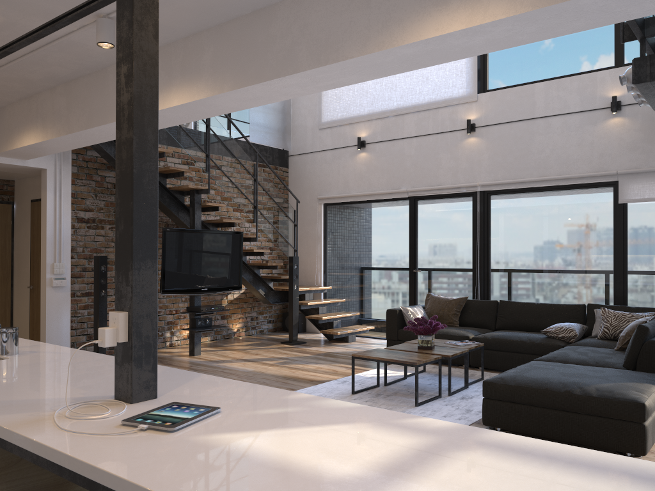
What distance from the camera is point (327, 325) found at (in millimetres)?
8224

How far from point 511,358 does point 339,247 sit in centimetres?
362

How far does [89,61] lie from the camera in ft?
14.1

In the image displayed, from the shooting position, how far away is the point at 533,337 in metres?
5.76

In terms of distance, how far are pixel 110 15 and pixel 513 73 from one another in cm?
522

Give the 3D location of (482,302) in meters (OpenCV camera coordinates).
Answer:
(1.85, 0.57, 6.77)

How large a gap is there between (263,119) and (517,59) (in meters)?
3.79

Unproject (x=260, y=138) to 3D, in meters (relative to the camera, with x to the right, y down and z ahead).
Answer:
(-1.04, -1.78, 8.73)

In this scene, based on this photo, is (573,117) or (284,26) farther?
(573,117)

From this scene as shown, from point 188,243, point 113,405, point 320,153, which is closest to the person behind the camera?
point 113,405

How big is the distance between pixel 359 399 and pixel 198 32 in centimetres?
305

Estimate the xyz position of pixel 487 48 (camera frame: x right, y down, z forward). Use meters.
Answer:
(0.79, -1.02, 2.82)

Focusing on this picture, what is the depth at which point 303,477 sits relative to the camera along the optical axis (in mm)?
1216

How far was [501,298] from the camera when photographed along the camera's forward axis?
283 inches

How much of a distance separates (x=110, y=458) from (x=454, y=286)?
21.8 ft

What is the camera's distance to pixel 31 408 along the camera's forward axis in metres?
1.76

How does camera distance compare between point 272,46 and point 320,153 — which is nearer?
point 272,46

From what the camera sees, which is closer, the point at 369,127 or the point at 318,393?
the point at 318,393

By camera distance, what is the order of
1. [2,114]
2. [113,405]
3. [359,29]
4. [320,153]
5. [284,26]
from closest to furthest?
[113,405] → [359,29] → [284,26] → [2,114] → [320,153]

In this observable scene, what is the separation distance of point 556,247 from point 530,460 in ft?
19.5

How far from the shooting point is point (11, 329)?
2734mm

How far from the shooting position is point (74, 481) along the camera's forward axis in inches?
53.3

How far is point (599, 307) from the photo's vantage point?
5.96 m
